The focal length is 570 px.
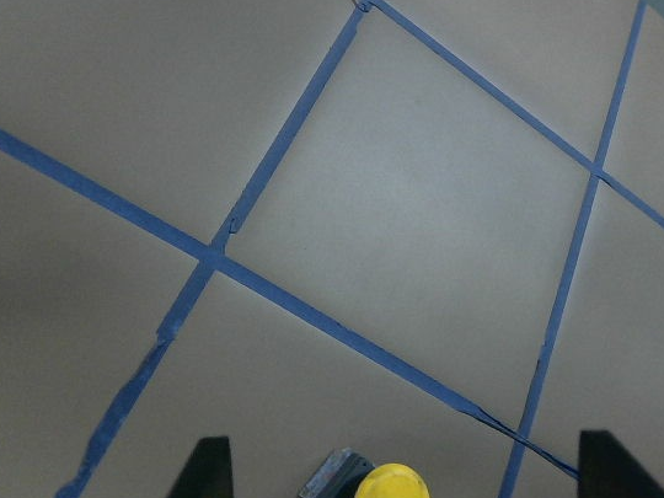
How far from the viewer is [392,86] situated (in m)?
0.408

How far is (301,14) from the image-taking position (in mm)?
393

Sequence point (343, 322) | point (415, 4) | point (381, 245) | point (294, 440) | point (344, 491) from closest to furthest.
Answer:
point (344, 491)
point (294, 440)
point (343, 322)
point (381, 245)
point (415, 4)

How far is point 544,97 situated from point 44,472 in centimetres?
43.2

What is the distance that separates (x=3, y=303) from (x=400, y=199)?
9.36 inches

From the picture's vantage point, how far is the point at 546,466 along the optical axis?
38.2 cm

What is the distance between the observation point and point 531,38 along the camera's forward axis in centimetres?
47.7

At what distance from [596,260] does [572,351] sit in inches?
3.17

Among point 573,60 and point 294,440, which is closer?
point 294,440

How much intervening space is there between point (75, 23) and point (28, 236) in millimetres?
127

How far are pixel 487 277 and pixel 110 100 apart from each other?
26.7 cm

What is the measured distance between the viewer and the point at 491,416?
14.74 inches

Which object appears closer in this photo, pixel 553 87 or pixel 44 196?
pixel 44 196

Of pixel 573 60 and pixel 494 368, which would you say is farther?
pixel 573 60

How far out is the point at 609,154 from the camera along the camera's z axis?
0.482m

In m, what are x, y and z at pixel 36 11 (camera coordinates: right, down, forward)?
(-0.165, -0.132, 0.323)

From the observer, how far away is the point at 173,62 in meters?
0.348

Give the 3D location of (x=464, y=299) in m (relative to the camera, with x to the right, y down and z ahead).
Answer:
(0.090, 0.035, 0.388)

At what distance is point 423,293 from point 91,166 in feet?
0.702

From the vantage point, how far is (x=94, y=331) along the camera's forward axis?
0.977 ft

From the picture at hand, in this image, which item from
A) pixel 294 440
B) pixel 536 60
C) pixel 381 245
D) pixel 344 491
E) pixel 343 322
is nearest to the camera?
pixel 344 491

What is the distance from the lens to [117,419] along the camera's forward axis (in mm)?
292

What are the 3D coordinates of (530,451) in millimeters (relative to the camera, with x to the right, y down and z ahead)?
(133, 136, 380)
